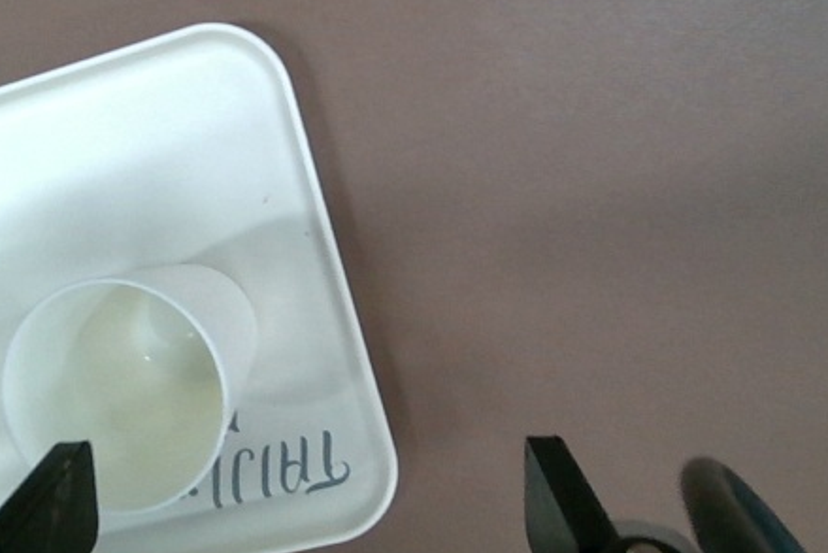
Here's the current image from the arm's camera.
Operator: In a straight line, is the tray @ 157,151 more than 9 centimetres from where the gripper's fingertips are?
Options: Yes | No
Robot: Yes
Operator: Picture-wise, does getting the cup @ 132,361 to the tray @ 157,151 require moving it down or up?
Options: down | up
Robot: up
Operator: The cup @ 132,361 right or left of gripper?
Options: right | left
Robot: left
